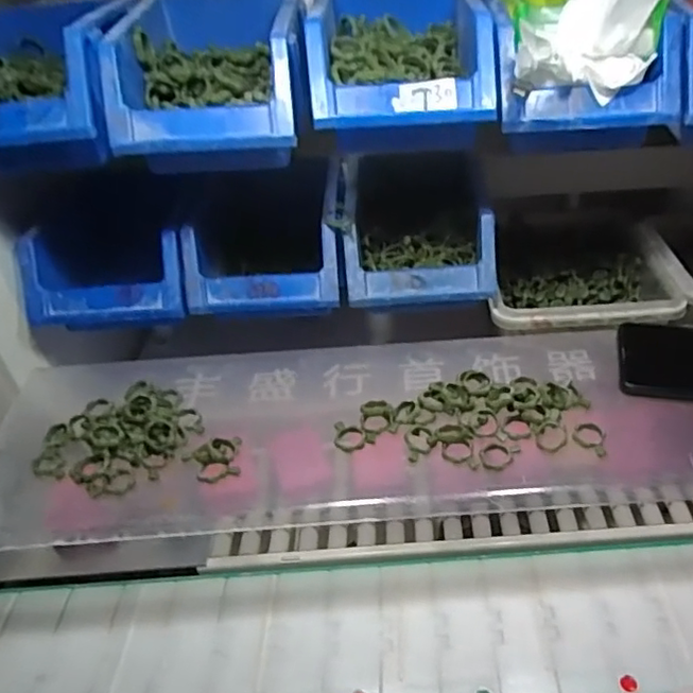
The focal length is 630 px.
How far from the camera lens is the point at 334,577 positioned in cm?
45.3

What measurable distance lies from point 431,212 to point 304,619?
0.36m

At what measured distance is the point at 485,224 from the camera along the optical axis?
517 millimetres

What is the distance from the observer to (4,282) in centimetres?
55.7

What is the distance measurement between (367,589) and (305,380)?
166 mm

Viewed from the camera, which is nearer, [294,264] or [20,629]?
[20,629]

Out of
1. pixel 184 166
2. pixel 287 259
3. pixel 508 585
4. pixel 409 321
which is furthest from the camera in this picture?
pixel 409 321

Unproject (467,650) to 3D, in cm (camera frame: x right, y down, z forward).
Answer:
(8.0, 20.3, 39.0)

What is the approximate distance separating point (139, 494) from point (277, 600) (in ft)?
0.40

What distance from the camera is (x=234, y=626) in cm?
43.2

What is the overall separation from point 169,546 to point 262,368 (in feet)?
0.54

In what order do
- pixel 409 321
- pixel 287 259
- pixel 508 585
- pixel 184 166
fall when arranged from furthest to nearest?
1. pixel 409 321
2. pixel 287 259
3. pixel 184 166
4. pixel 508 585

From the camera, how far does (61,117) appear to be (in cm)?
47.2

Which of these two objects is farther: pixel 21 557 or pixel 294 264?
pixel 294 264

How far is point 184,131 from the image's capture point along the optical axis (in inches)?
18.57

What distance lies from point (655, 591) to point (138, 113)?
0.49 metres

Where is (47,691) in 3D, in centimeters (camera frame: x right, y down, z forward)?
(-19.3, 22.6, 41.3)

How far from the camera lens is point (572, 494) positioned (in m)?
0.49

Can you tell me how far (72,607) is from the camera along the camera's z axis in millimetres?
466

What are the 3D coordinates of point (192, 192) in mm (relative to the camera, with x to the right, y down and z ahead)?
(-125, -125, 584)

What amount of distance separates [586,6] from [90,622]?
0.54 meters

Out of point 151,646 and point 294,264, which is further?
point 294,264

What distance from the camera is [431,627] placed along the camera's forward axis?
1.336 ft
